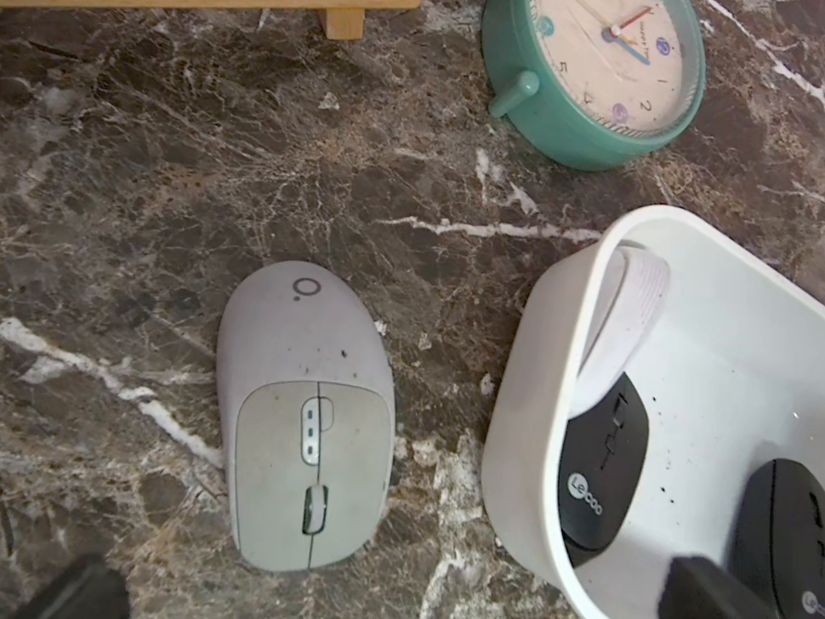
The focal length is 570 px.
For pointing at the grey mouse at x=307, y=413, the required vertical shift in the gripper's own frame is down.
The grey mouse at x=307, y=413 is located 0.11 m from the end effector's fingertips.
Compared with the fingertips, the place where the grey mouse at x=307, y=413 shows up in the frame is higher.
